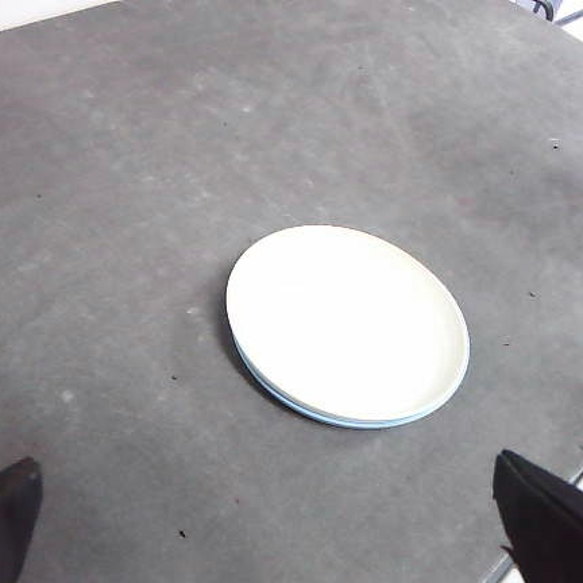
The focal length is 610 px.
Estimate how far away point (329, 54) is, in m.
0.809
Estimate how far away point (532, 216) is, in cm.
65.8
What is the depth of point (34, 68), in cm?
70.5
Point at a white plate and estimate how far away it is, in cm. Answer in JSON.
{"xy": [346, 327], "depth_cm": 52.4}
